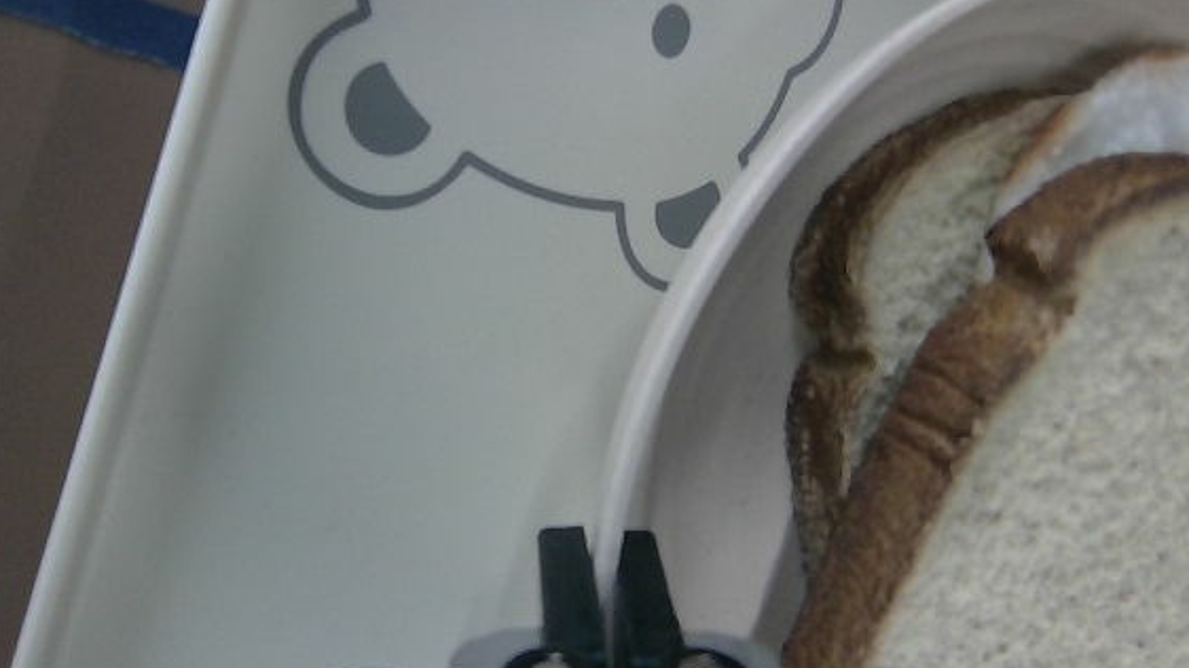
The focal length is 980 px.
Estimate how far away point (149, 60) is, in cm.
16.3
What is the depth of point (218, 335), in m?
0.172
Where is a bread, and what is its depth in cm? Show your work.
Location: (889, 248)
Edges: (793, 256), (925, 329)
Apparent size = sqrt((925 - 793)^2 + (329 - 256)^2) = 151 px
Physical size: about 2.3 cm
Distance from the camera = focal length * physical size / apparent size = 980 * 2.3 / 151 = 14.9 cm
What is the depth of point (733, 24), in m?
0.211
